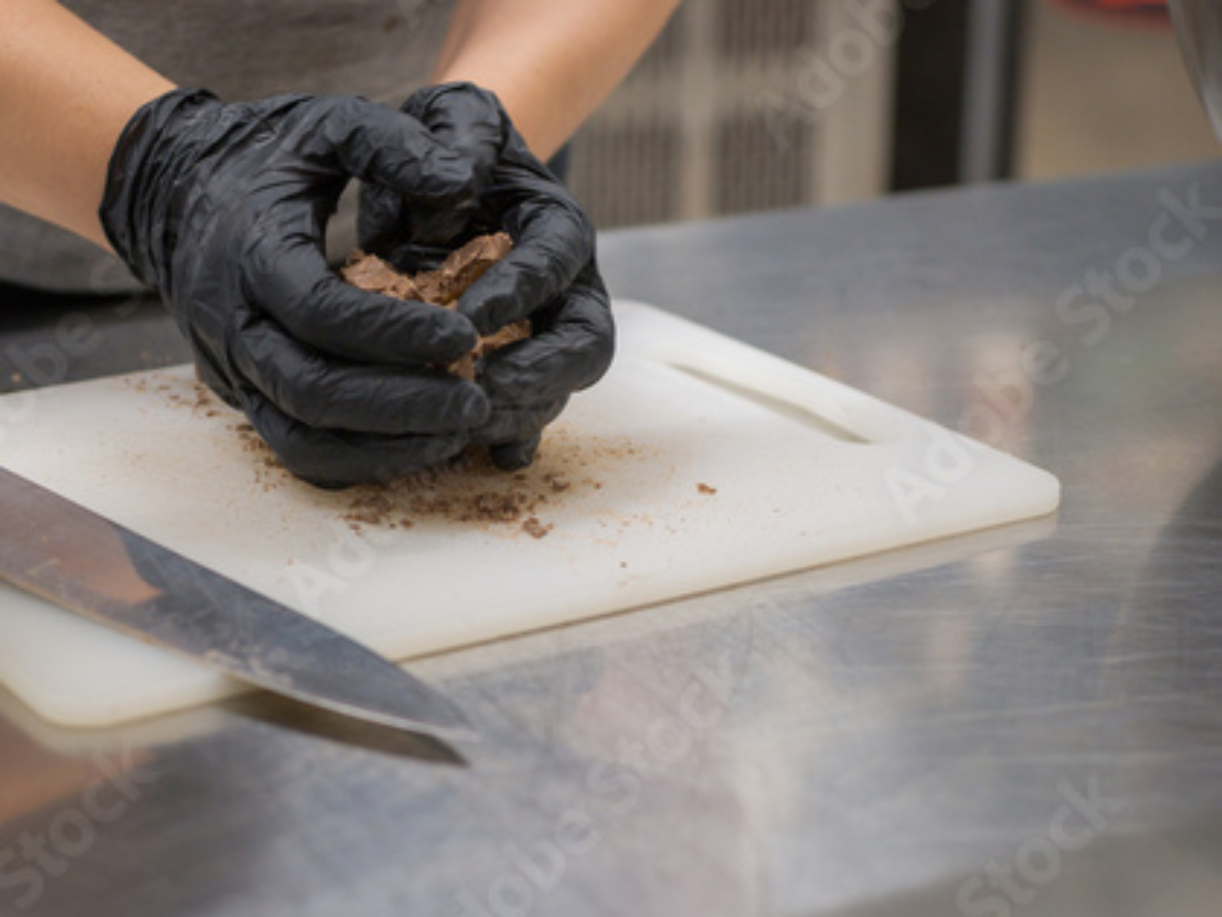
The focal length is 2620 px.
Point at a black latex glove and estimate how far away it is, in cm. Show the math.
Position in the image: (280, 280)
Edge pixels: (176, 94), (420, 467)
Apparent size = sqrt((420 - 176)^2 + (467 - 94)^2) = 446 px
Actual size ≈ 17.1 cm
Distance = focal length * actual size / apparent size = 2620 * 17.1 / 446 = 100.5 cm
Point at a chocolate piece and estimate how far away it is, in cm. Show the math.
Position in the image: (443, 289)
Edge pixels: (350, 260), (528, 321)
Apparent size = sqrt((528 - 350)^2 + (321 - 260)^2) = 188 px
Actual size ≈ 7.4 cm
Distance = focal length * actual size / apparent size = 2620 * 7.4 / 188 = 103.1 cm
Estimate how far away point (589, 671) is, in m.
0.904
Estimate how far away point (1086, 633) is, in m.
0.931
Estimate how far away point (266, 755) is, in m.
0.859
